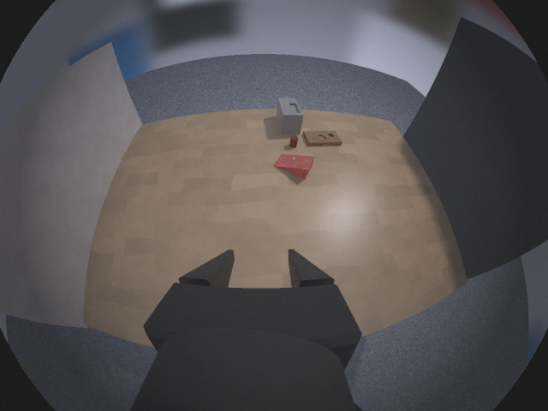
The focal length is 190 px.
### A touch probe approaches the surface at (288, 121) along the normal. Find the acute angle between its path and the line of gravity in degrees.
90

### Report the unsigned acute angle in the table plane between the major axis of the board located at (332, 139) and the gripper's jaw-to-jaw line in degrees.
9

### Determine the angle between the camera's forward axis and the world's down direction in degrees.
30

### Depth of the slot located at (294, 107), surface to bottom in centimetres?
0.7

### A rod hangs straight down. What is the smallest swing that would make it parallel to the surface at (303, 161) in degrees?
67

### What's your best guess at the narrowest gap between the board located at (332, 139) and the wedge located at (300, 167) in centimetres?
6.8

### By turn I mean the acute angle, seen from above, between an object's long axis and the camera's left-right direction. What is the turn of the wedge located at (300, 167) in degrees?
27

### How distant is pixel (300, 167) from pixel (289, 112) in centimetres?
17.2

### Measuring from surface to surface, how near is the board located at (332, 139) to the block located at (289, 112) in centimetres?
0.9

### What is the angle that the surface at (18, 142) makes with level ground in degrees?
90

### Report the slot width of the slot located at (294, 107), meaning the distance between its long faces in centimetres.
2.0

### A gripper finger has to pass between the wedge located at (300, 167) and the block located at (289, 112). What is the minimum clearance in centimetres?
8.2

